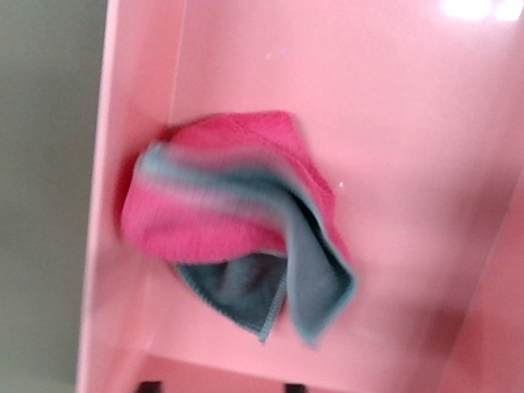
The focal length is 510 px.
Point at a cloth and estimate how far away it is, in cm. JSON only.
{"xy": [235, 226], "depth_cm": 28.1}
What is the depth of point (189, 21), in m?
0.29
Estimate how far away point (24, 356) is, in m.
0.37
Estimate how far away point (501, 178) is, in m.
0.31
